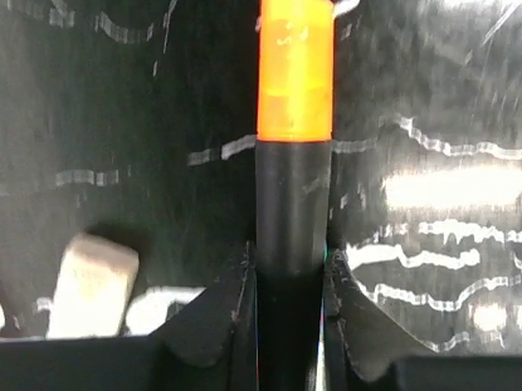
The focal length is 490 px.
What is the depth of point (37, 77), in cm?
13.6
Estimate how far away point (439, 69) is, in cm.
13.3
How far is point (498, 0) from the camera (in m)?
0.125
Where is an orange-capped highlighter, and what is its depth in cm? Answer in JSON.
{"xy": [294, 64], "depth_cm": 11.0}
